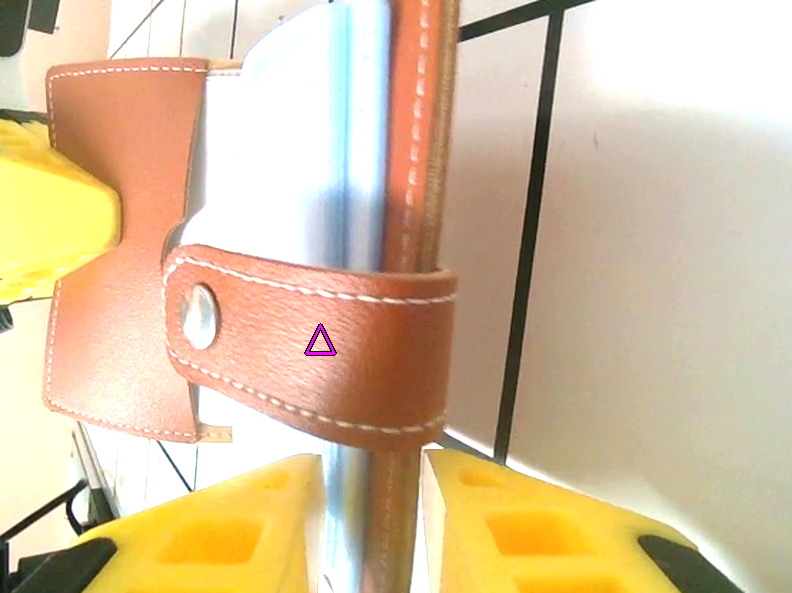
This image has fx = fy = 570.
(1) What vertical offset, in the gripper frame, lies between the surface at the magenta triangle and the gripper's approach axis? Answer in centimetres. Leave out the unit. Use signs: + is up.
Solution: +3.3
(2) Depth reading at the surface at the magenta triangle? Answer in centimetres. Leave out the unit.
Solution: 7.1
